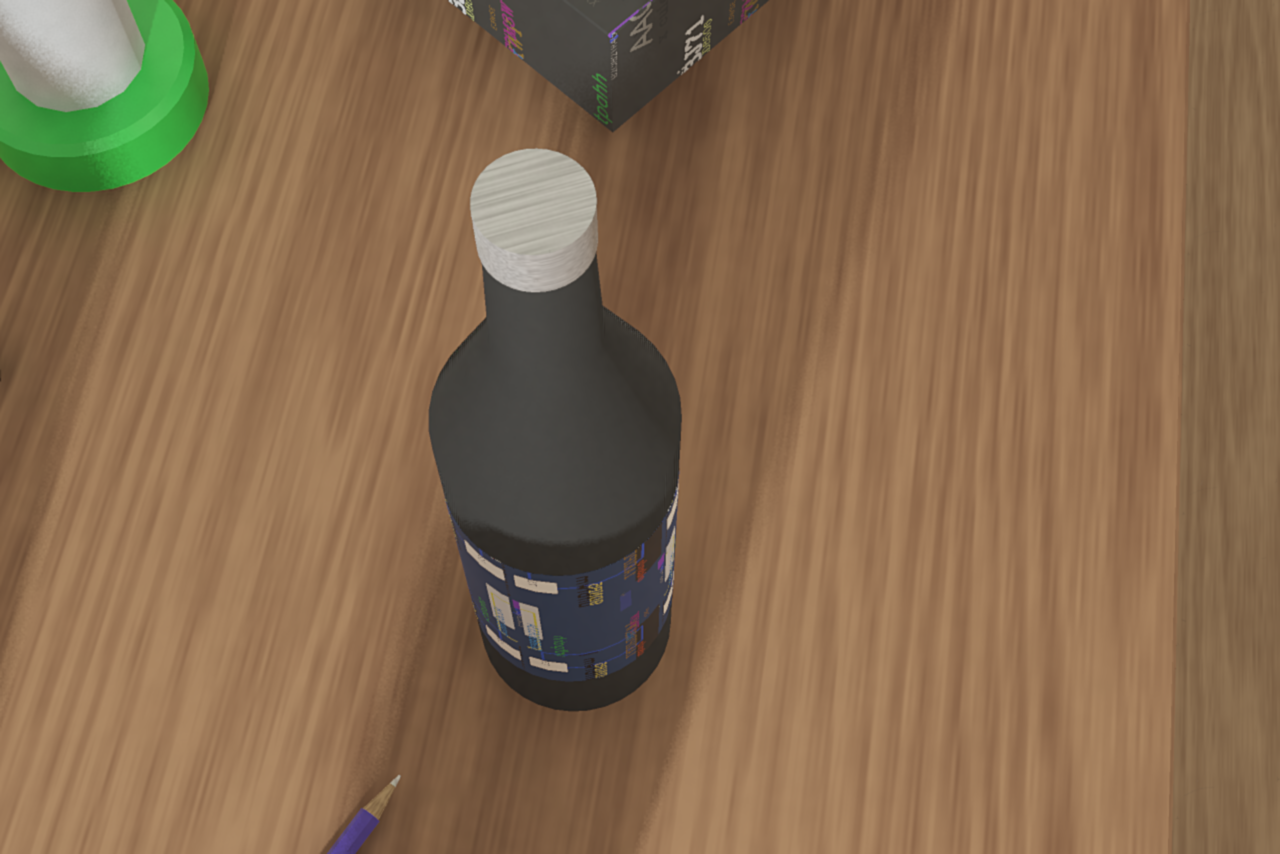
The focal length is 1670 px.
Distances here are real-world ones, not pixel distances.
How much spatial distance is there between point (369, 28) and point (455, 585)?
0.941 feet

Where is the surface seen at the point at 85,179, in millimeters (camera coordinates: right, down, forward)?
(-246, -110, 742)

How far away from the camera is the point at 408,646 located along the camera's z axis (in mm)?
663

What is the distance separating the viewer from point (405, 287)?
73.4 cm

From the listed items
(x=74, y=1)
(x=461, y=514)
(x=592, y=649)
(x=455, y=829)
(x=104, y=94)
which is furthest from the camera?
(x=104, y=94)

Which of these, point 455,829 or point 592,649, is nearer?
point 592,649

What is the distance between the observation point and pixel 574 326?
426 mm

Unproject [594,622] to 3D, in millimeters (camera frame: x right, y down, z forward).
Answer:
(-15, 66, 560)

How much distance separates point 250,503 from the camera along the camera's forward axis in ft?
2.26

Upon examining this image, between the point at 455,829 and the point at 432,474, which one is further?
the point at 432,474

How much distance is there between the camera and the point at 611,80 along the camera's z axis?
734 mm

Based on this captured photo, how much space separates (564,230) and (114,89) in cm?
41.3

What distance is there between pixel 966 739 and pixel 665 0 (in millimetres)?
335

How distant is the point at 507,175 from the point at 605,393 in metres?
0.08

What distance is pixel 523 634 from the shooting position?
576mm

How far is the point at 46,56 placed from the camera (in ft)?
2.29

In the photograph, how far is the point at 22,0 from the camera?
2.189ft
